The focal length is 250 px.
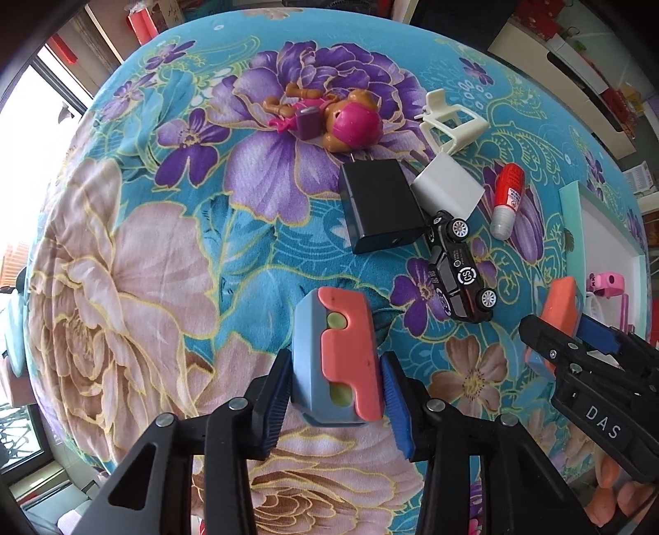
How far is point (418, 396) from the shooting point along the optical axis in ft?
0.267

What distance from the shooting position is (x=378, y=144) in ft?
0.538

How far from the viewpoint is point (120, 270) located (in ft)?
0.446

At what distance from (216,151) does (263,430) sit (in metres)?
0.177

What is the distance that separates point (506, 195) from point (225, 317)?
22.0cm

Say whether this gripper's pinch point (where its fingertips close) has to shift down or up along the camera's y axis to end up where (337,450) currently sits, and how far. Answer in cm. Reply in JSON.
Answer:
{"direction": "down", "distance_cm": 7.1}

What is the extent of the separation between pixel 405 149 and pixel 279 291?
0.138m

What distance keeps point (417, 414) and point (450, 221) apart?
0.105m

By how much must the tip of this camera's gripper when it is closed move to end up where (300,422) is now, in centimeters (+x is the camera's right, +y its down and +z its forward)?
(-2.1, 5.0, 1.4)

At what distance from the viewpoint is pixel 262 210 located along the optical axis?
15.0 centimetres

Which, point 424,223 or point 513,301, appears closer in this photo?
point 424,223

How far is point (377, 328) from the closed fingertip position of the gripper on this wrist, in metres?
0.036

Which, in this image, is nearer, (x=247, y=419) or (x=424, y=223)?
(x=247, y=419)

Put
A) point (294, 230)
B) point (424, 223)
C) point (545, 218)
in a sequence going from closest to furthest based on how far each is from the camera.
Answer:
point (424, 223) → point (294, 230) → point (545, 218)

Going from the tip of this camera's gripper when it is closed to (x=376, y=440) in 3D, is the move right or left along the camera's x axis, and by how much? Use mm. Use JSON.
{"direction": "right", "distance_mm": 28}

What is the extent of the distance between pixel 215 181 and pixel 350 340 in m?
0.138

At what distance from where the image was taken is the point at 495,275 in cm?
16.4

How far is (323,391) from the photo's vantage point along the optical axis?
0.097 metres

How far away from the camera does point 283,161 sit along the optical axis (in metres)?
0.153

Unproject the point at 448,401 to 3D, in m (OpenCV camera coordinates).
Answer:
(0.080, 0.078, 0.152)

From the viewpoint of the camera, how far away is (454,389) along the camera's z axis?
6.02 inches

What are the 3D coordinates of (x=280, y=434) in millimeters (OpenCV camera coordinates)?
(-35, 94, 143)

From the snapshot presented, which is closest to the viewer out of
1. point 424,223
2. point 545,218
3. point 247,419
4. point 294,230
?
point 247,419

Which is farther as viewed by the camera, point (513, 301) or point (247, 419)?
point (513, 301)

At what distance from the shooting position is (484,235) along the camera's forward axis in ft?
0.548

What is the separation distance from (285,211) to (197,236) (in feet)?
0.197

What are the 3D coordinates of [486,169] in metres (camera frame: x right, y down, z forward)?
(0.131, -0.104, 0.171)
